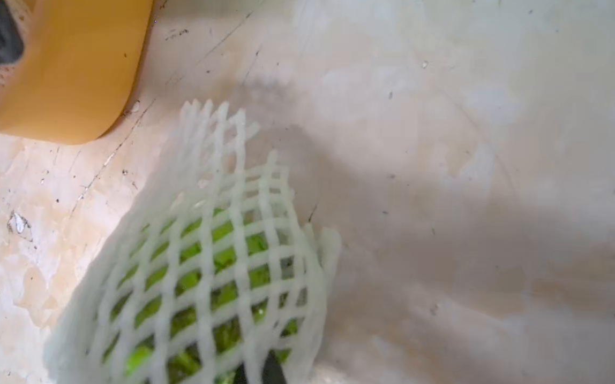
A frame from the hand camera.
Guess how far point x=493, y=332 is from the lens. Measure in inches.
4.9 in

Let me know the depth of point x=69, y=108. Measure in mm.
156 mm

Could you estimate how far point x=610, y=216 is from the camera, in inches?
4.7 in

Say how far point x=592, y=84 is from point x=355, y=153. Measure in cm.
7.2 cm

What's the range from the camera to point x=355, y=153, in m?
0.145 m

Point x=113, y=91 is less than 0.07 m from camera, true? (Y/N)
N

